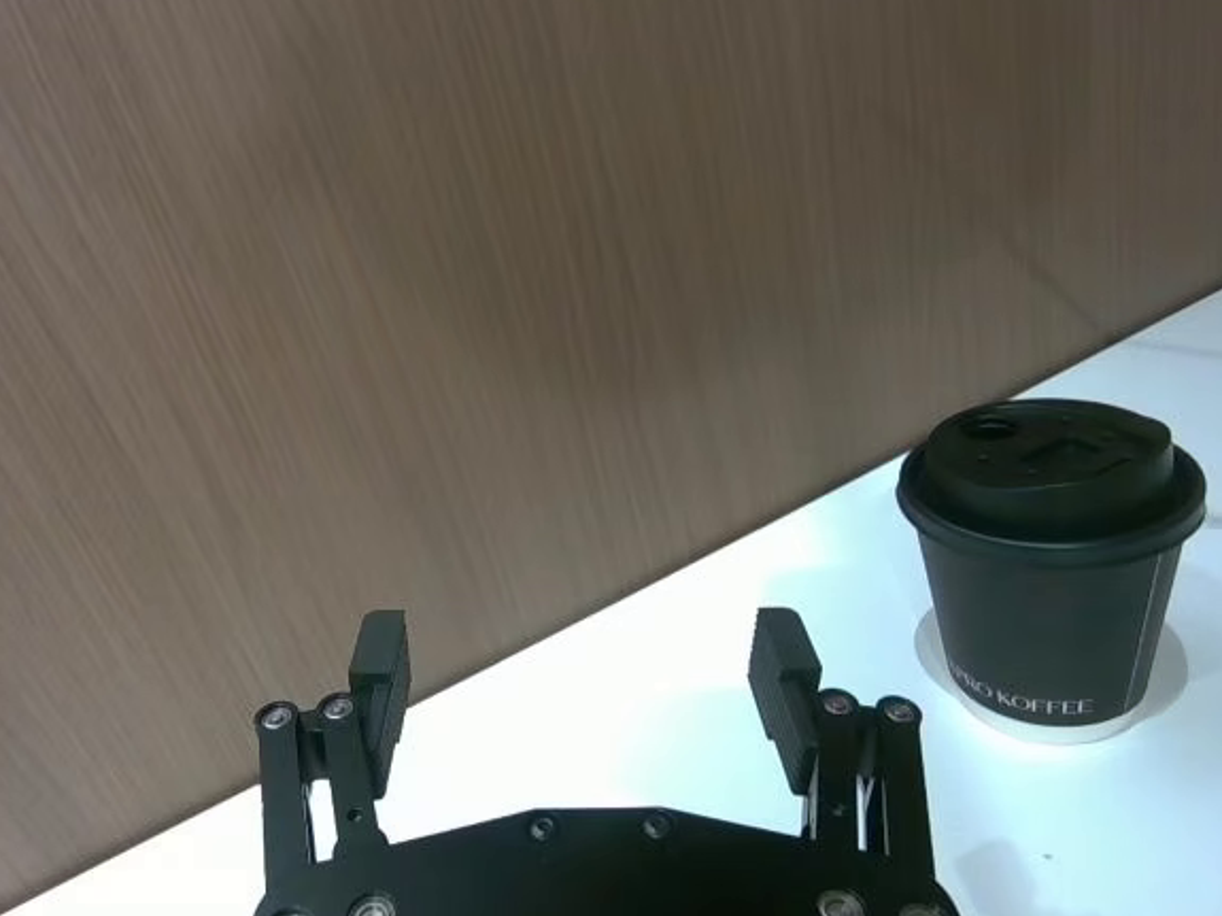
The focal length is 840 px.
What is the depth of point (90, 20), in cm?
28.2
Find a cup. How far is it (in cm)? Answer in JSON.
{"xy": [1053, 568], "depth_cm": 25.3}
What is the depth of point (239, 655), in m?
0.372
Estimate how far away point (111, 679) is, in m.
0.352
